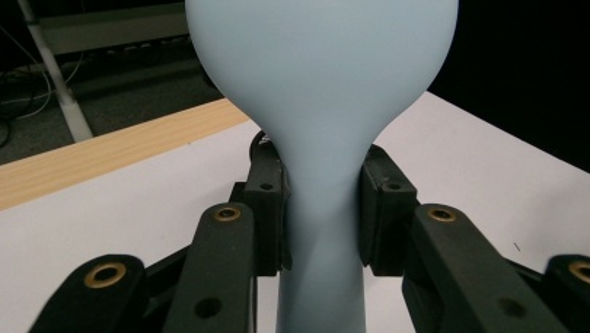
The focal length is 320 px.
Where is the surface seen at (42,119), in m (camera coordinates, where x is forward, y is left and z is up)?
(1.389, 1.110, 0.205)

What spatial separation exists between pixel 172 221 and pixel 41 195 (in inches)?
6.21

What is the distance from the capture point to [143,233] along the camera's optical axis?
0.29 meters

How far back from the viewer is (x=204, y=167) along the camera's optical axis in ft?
1.17

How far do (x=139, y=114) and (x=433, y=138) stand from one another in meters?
1.42

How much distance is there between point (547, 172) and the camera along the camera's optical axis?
41.3 centimetres

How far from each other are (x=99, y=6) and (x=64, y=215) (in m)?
1.57

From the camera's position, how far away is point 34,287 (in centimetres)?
24.4

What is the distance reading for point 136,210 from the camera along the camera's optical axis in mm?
308

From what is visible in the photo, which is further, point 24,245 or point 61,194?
point 61,194

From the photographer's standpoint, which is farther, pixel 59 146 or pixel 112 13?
pixel 112 13

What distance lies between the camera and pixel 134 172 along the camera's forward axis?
0.34 m

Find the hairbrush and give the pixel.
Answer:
(324,80)

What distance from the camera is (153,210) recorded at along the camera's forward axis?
30.9 cm

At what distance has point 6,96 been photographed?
1.48m

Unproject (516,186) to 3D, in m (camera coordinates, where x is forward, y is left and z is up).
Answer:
(0.386, -0.273, -0.025)

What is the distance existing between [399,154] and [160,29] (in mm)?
1503

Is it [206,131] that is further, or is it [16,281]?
[206,131]
